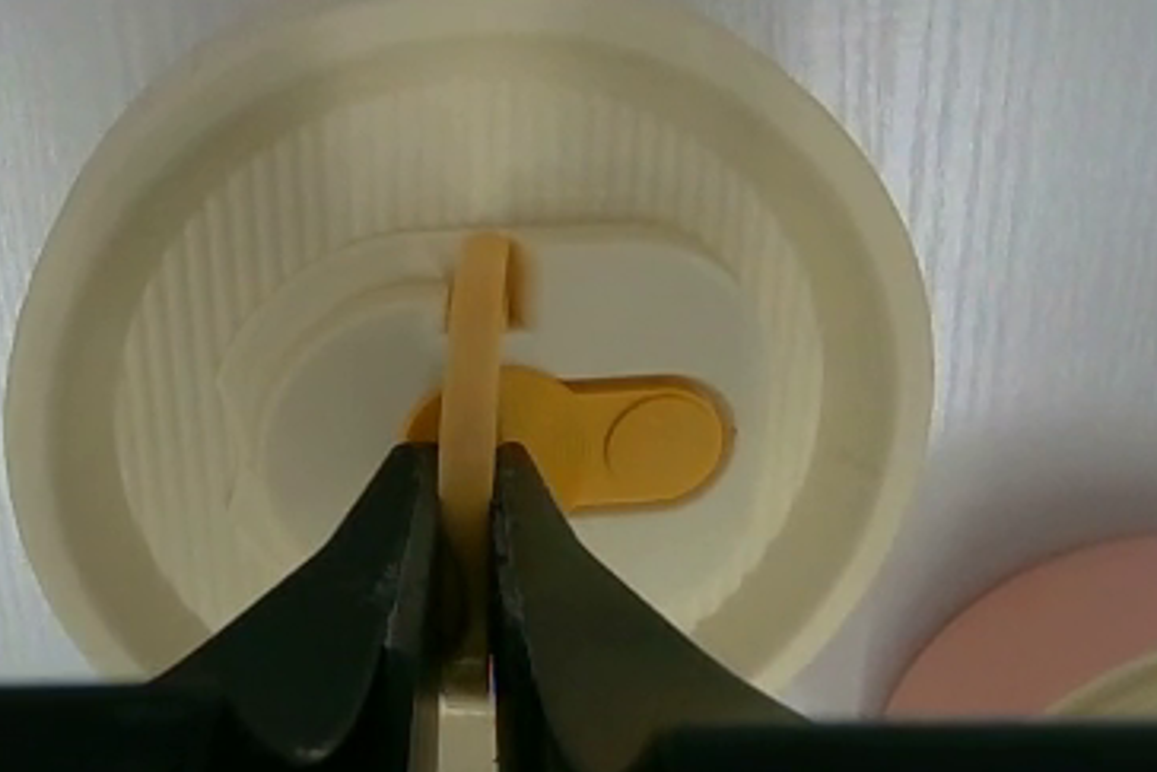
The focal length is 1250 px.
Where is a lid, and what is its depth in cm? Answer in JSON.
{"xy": [227, 354], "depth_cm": 14.7}
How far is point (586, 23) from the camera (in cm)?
13.5
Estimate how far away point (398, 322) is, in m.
0.142
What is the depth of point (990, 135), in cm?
22.3
